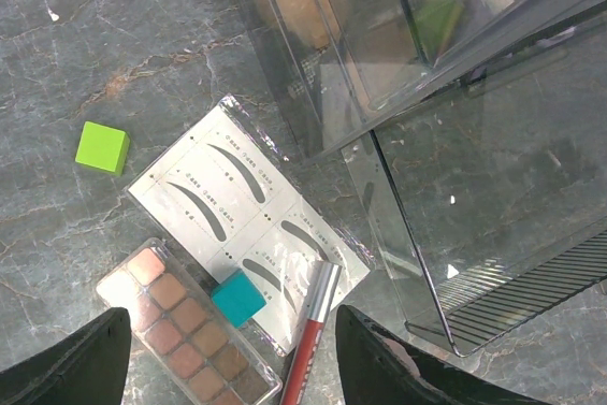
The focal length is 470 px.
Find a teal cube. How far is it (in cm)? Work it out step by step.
Position in the image: (239, 298)
Opposite edges: (224, 281), (252, 315)
Size in pixels = sqrt((252 - 224)**2 + (315 - 281)**2) = 44 px
Real size ~ 2.7 cm
Depth = focal length * real size / size in pixels = 470 * 2.7 / 44 = 28.8 cm
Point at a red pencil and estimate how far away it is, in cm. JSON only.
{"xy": [303, 356], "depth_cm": 30.3}
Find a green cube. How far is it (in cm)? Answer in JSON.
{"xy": [101, 146], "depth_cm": 27.2}
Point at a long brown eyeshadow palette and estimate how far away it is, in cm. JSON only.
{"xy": [188, 334], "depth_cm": 30.2}
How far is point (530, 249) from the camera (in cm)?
33.3
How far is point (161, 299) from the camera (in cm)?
29.8
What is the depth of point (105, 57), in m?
0.294
